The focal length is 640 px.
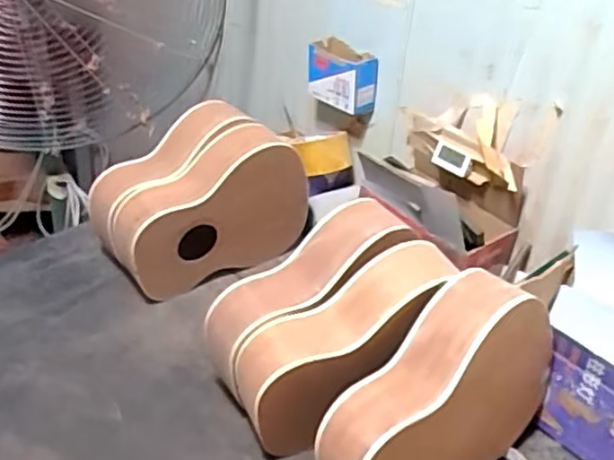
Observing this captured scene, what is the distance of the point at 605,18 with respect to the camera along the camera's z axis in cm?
69.3

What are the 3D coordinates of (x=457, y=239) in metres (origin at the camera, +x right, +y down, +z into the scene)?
(0.195, 0.010, 0.816)

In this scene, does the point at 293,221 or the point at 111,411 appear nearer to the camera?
the point at 111,411

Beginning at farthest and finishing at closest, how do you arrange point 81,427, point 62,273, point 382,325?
point 62,273, point 81,427, point 382,325

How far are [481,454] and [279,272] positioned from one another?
0.282m

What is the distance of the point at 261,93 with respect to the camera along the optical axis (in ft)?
4.093

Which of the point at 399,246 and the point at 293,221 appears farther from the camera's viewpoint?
the point at 293,221

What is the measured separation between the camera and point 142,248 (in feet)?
2.660

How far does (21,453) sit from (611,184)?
2.365 feet

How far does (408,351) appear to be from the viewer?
627mm

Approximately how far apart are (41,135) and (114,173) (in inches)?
21.27

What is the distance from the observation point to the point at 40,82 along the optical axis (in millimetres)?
1259

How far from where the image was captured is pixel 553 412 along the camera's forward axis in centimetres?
73.7

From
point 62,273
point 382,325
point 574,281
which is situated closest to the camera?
point 382,325

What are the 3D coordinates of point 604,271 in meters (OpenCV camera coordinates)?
(0.372, 0.049, 0.786)

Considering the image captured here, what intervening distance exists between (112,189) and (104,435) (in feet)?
1.000

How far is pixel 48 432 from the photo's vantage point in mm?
725

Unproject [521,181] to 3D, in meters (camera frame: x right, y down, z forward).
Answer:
(0.285, -0.066, 0.826)

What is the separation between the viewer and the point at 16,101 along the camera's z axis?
50.52 inches

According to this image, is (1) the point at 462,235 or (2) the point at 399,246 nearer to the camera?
(2) the point at 399,246

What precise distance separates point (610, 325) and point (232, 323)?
0.452 meters

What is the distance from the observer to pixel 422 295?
25.94 inches

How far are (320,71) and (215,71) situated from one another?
1.149 ft
